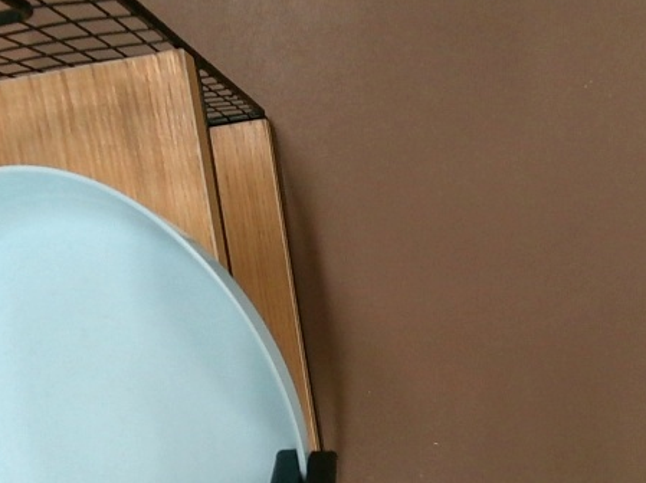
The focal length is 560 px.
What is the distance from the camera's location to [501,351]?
36.2 centimetres

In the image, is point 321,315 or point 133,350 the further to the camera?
point 321,315

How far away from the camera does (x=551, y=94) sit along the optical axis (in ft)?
1.150

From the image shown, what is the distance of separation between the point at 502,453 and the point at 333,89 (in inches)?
10.53

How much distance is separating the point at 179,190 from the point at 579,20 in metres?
0.277

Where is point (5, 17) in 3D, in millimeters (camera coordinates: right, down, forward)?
(-96, -68, 176)

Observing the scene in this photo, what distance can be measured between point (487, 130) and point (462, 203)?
0.049 meters

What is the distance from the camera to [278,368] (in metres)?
0.147

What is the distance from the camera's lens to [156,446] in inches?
6.88

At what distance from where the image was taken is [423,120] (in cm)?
36.0

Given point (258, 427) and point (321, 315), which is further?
point (321, 315)

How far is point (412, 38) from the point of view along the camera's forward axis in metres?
0.357

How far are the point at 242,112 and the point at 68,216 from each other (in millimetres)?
198

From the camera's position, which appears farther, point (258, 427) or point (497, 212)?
point (497, 212)

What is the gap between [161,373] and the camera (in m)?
0.170

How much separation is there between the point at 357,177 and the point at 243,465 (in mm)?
235

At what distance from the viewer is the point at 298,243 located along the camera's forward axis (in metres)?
0.370

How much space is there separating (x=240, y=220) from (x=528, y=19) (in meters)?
0.219

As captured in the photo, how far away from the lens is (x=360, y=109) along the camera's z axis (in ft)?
1.194

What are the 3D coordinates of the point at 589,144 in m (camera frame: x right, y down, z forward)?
(0.169, -0.061, 0.350)

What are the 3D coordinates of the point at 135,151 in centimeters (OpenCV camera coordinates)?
(-7.0, -3.3, 21.3)
